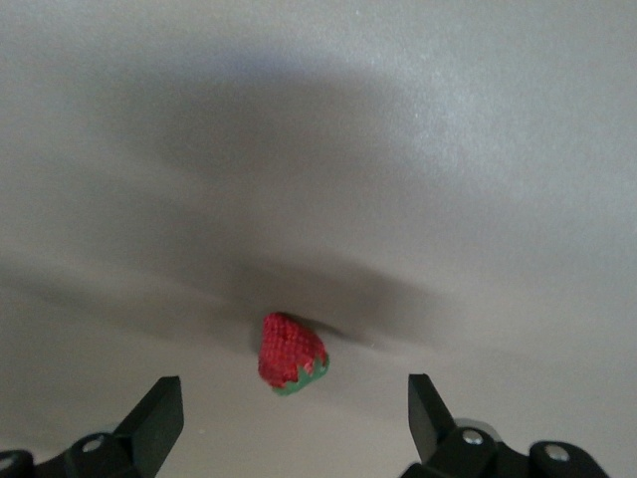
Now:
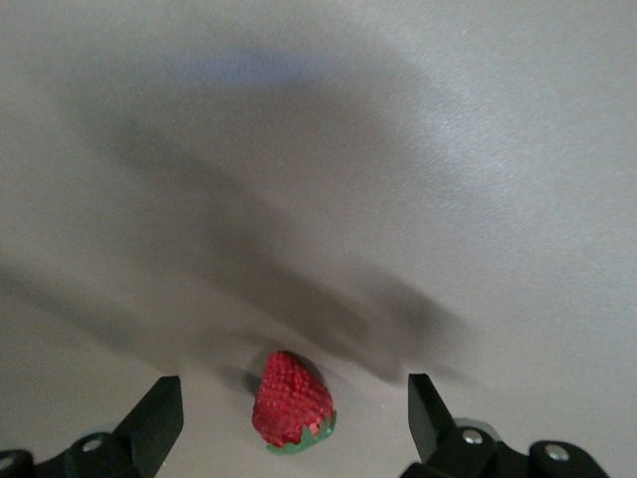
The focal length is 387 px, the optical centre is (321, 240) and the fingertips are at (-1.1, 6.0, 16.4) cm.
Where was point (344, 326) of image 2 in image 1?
[329, 294]
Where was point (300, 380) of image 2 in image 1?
[291, 331]
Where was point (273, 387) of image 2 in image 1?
[269, 341]
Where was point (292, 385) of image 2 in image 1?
[284, 336]
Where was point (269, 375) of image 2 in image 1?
[265, 333]
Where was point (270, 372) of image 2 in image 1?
[266, 330]
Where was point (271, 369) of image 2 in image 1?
[266, 328]
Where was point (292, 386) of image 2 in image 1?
[284, 337]
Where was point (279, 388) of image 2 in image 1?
[274, 340]
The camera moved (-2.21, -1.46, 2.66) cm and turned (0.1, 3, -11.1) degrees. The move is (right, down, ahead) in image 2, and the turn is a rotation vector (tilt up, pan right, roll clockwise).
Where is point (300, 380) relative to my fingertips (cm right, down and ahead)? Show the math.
Same point in image 1: (291, 331)
Lens distortion: small
Corrected for the turn = (291, 331) rotated by (-0.1, -3, 11.1) degrees = (253, 323)
Disparity in y = 323 - 380 = -57 px
Pixels from centre = 323 - 240 = 83 px
Depth = (focal length * move down - pixels from centre * move ahead) / disparity = (387 * (-1.46) - 83 * 2.66) / (-57) = (-565.02 - 220.78) / (-57) = -785.8 / (-57) = 13.8 cm
Right of the camera = (x - centre x) * depth / focal length = (300 - 321) * 13.8 / 387 = -0.7 cm
Down from the camera = (y - centre y) * depth / focal length = (380 - 240) * 13.8 / 387 = 5.0 cm
Offset = (right, down, depth) - fingertips = (-0.7, 5.0, 13.8) - (-1.1, 6.0, 16.4) = (0.4, -1.0, -2.6) cm
If I closed now, would that point be between the fingertips? maybe
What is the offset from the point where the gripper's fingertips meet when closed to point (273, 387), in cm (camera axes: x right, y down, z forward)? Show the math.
Same point in image 1: (269, 341)
Lens distortion: small
Corrected for the turn = (269, 341) rotated by (-0.1, -3, 11.1) degrees = (229, 329)
Disparity in y = 329 - 387 = -58 px
Pixels from centre = 329 - 240 = 89 px
Depth = (focal length * move down - pixels from centre * move ahead) / disparity = (387 * (-1.46) - 89 * 2.66) / (-58) = (-565.02 - 236.74) / (-58) = -801.76 / (-58) = 13.8 cm
Right of the camera = (x - centre x) * depth / focal length = (273 - 321) * 13.8 / 387 = -1.7 cm
Down from the camera = (y - centre y) * depth / focal length = (387 - 240) * 13.8 / 387 = 5.2 cm
Offset = (right, down, depth) - fingertips = (-1.7, 5.2, 13.8) - (-1.1, 6.0, 16.4) = (-0.6, -0.8, -2.6) cm
If I closed now, would that point be between the fingertips? yes
